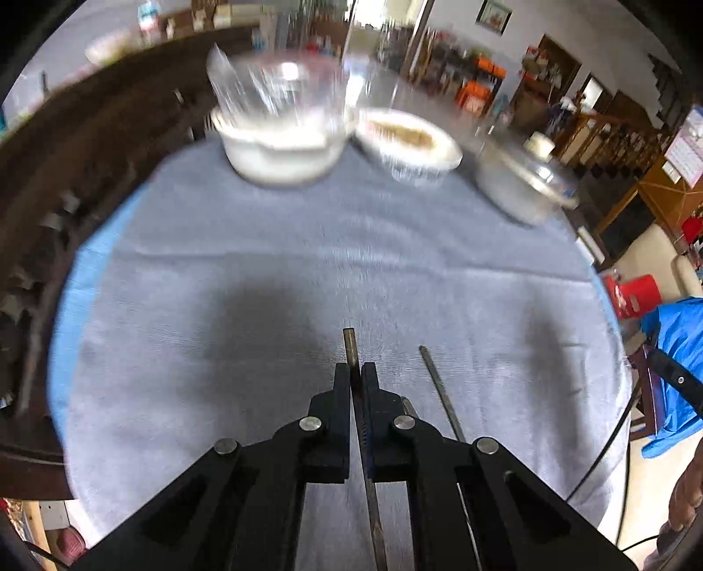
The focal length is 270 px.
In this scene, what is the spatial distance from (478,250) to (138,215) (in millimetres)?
439

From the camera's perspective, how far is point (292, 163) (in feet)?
0.894

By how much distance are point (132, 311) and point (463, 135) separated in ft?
9.517

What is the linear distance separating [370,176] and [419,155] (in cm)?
10.0

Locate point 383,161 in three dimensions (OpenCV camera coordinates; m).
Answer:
(0.048, -0.208, 0.359)

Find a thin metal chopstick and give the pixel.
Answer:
[350, 345]

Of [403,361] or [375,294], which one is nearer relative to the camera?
[403,361]

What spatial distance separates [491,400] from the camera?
0.225m

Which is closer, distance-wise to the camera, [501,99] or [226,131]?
[226,131]

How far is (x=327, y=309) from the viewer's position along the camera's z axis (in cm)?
23.9

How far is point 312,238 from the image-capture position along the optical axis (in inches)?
10.83

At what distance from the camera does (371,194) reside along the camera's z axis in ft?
1.089

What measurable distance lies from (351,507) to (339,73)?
0.412 metres

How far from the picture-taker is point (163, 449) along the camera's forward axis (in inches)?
5.85

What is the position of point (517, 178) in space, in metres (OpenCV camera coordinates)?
(0.255, -0.190, 0.324)

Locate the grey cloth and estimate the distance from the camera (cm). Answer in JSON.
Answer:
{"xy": [264, 264], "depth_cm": 24.9}

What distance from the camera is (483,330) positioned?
10.30 inches

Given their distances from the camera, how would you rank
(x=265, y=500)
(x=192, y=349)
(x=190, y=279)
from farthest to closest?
(x=190, y=279) → (x=192, y=349) → (x=265, y=500)

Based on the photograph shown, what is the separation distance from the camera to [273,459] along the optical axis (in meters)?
0.062
